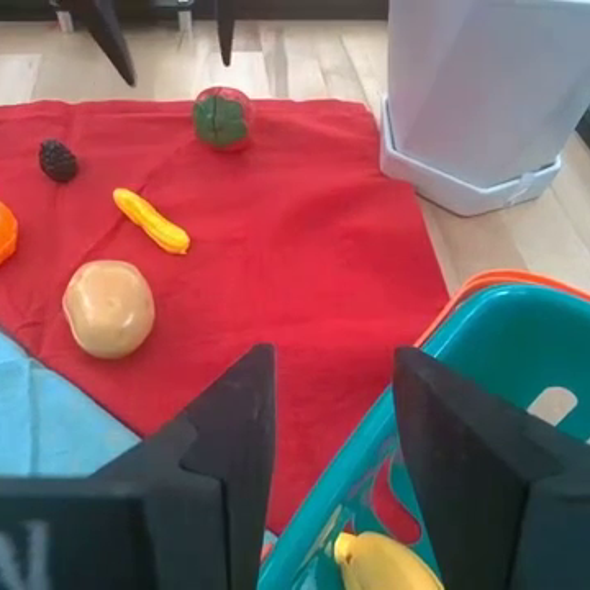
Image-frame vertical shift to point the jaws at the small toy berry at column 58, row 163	up
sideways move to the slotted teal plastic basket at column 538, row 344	right by 94mm
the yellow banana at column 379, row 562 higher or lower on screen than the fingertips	lower
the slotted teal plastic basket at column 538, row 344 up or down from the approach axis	down
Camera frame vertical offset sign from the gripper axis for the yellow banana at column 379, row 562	down
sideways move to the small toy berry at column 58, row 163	left by 153mm
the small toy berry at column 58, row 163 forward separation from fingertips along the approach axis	253mm
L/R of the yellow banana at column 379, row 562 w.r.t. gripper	right
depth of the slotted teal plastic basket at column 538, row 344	211mm
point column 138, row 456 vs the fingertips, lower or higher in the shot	lower
